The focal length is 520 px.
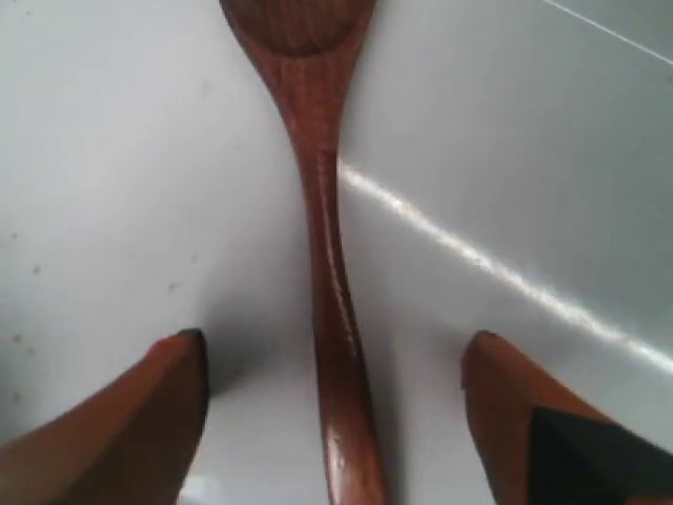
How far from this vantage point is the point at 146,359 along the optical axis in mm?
98

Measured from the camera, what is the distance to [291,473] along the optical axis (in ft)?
0.412

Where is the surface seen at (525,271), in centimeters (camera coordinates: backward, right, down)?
(-13.3, 4.9, 1.1)

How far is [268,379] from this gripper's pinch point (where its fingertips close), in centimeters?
2.0

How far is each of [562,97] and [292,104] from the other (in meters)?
0.071

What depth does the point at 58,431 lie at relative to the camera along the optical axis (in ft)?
0.245

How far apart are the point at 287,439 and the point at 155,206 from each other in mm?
65

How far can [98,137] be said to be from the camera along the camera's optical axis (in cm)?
12.9

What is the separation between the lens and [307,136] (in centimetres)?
12.3

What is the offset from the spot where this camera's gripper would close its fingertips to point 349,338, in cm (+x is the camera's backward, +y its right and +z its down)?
(0.0, 0.2, -0.7)

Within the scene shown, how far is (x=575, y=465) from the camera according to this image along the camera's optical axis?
72 mm

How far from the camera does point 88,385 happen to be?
12.4 cm

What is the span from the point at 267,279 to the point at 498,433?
6.2 cm

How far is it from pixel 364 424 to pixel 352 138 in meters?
0.069

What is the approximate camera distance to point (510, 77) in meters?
0.136

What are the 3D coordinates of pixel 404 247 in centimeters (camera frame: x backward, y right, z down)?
(-13.1, 1.8, 0.5)

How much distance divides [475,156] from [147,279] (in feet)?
0.289

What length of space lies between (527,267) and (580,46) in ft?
0.199

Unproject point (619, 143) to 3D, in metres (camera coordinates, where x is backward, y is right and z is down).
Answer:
(-0.137, 0.075, -0.022)

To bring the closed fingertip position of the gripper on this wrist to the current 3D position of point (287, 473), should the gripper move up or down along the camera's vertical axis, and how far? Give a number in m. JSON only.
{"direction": "down", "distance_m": 0.027}

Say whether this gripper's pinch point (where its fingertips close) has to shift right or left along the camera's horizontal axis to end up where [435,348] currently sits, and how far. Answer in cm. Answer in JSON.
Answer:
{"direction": "right", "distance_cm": 2.4}

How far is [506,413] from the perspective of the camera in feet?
0.318
